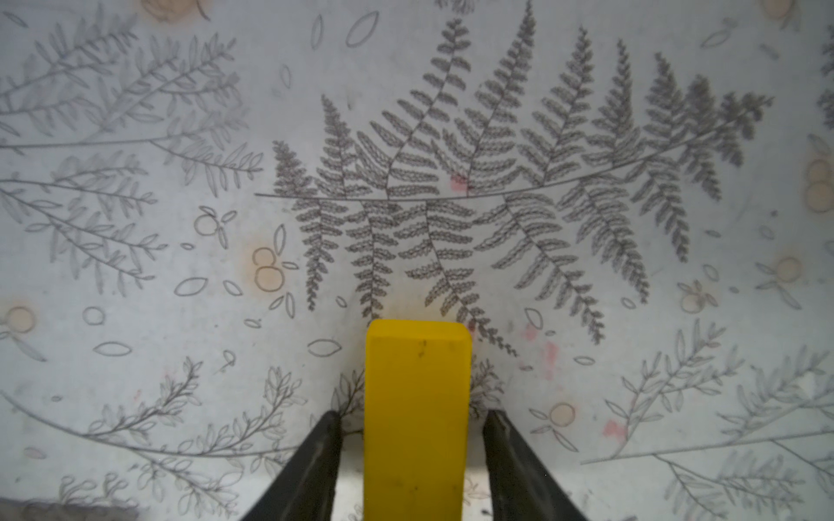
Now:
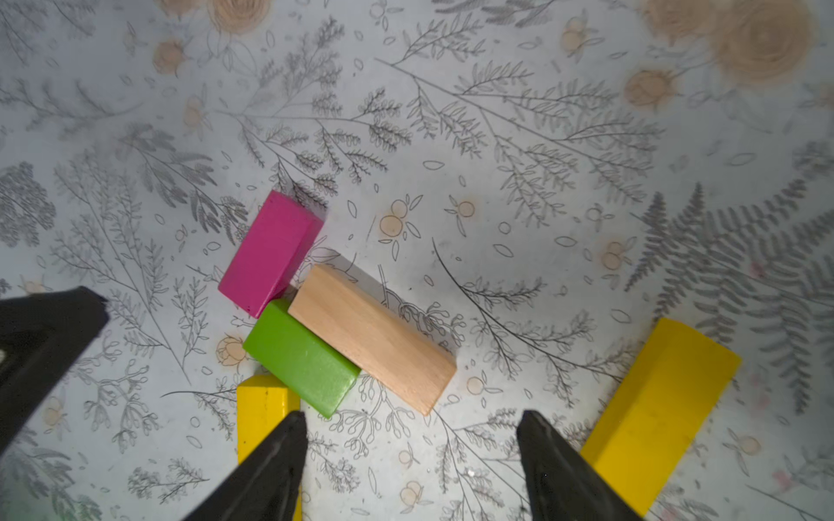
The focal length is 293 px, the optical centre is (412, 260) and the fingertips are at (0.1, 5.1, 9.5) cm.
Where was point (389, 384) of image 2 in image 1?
out of view
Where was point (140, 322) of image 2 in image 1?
out of view
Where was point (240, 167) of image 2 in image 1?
out of view
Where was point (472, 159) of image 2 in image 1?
out of view
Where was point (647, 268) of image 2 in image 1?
[322, 261]
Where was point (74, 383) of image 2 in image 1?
out of view
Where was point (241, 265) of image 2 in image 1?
out of view
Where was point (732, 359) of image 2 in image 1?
[456, 347]
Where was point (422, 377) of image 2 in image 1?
out of view
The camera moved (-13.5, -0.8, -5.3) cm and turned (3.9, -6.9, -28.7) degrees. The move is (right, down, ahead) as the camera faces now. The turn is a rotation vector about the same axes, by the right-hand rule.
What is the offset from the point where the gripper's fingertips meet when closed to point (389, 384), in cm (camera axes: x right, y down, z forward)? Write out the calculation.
Match in image 1: out of view, so can't triangulate
Estimated depth ~ 15.1 cm
Right of the camera ~ -1.2 cm
Down from the camera ~ 6.0 cm
From the fingertips = (right, down, depth) - fingertips = (-1.2, 6.0, 15.1) - (0.1, 5.1, 9.5) = (-1.3, 0.9, 5.6) cm
If I closed now, would that point be between the fingertips? no
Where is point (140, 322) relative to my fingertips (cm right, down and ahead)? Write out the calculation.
Match in image 1: out of view, so can't triangulate
Estimated depth ~ 18.0 cm
Right of the camera ~ -16.8 cm
Down from the camera ~ 3.6 cm
From the fingertips = (right, down, depth) - fingertips = (-16.8, 3.6, 18.0) - (0.1, 5.1, 9.5) = (-16.9, -1.5, 8.5) cm
If I closed now, would that point be between the fingertips? no
